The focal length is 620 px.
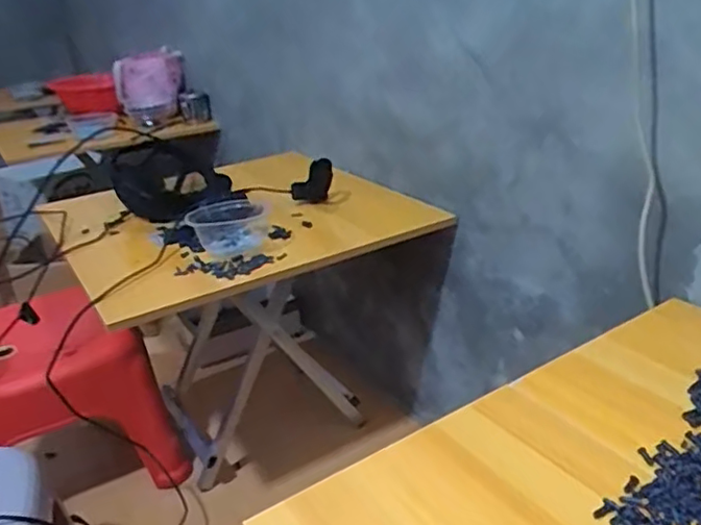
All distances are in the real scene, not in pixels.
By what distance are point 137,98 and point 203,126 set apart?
337 mm

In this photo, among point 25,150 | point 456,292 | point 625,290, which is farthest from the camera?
point 25,150

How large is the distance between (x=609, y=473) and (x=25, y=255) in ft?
5.810

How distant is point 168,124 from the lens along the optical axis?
6.747ft

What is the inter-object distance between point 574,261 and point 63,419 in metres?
0.869

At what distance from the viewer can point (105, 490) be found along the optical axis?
46.96 inches

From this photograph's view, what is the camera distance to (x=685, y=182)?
0.714 meters

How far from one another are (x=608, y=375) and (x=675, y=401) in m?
0.063

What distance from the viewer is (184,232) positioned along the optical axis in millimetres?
1005

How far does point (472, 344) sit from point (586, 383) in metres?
0.494

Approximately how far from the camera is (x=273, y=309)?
5.279 feet

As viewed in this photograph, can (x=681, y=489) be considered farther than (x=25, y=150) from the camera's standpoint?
No

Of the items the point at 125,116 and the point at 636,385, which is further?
the point at 125,116

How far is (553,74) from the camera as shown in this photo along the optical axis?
2.743ft

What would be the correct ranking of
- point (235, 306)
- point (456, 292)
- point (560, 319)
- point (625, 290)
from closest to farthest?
point (625, 290)
point (560, 319)
point (456, 292)
point (235, 306)

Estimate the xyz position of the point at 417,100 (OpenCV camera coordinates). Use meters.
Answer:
(0.117, -0.281, 1.079)

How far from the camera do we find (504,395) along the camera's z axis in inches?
23.74

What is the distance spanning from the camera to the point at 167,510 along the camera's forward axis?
1204 millimetres

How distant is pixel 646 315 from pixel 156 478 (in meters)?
0.934

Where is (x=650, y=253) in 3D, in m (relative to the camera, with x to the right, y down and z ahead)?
(0.373, -0.011, 0.774)

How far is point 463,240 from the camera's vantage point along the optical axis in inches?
43.40

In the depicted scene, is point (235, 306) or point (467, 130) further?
point (235, 306)

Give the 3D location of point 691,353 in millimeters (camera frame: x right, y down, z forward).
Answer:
(359, 96, 656)
